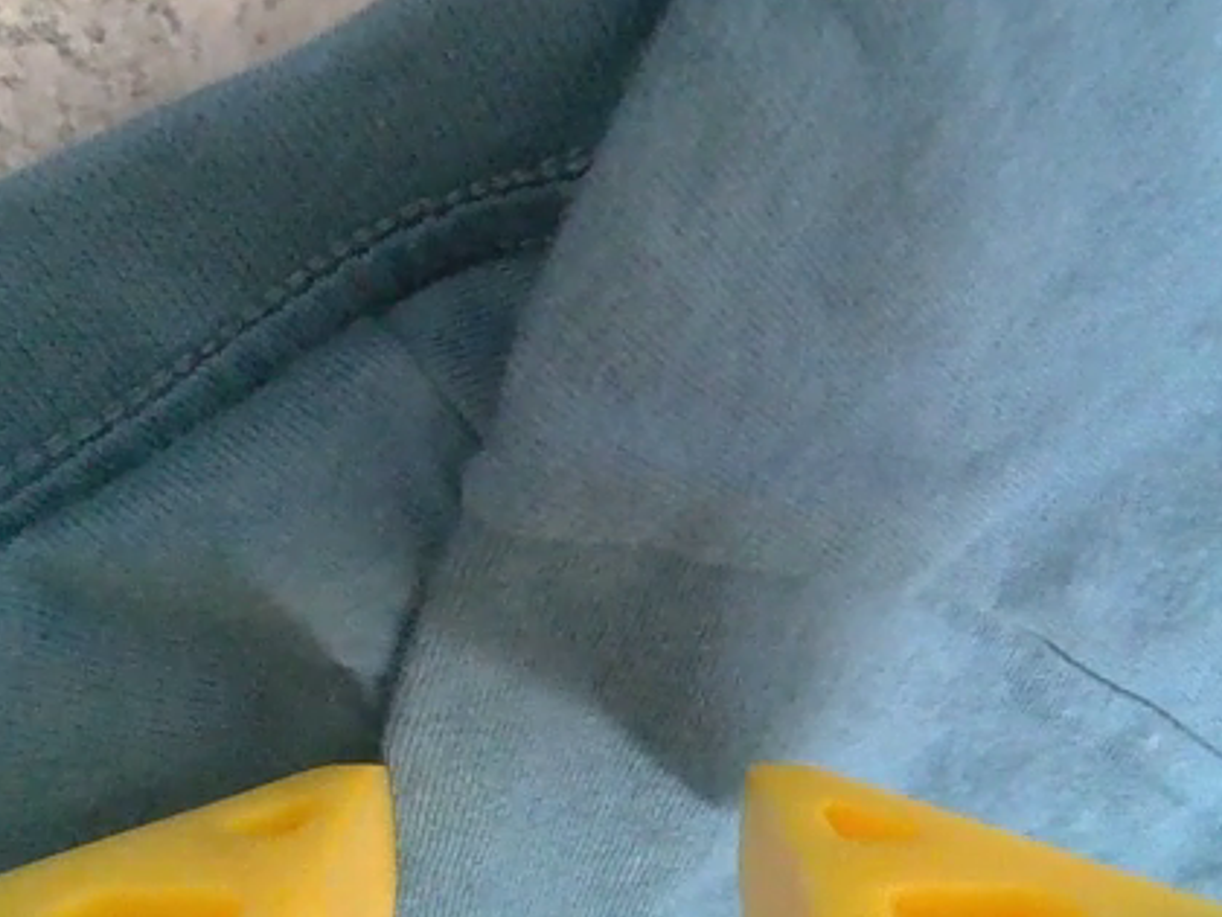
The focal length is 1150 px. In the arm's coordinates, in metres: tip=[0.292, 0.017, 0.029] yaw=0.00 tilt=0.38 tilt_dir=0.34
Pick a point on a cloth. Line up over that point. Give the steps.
Cloth: pixel (848, 310)
Going straight down, the gripper lands at: (544, 792)
Error right in the picture ≈ 0.024 m
Error up in the picture ≈ 0.041 m
Picture right, in the arm's axes = (cos(yaw), sin(yaw)) = (cos(0.00), sin(0.00)) = (1.000, 0.000)
Picture up, in the arm's axes = (-sin(yaw), cos(yaw)) = (0.000, 1.000)
Move = error right * picture right + error up * picture up = 0.024 * (1.000, 0.000) + 0.041 * (0.000, 1.000) = (0.024, 0.041) m
New position = tip + move = (0.292, 0.017) + (0.024, 0.041) = (0.316, 0.058) m
Length of the move = sqrt(0.024^2 + 0.041^2) = 0.048 m
Lined up to begin with (within 0.02 m)? 0.048 >= 0.02, so no
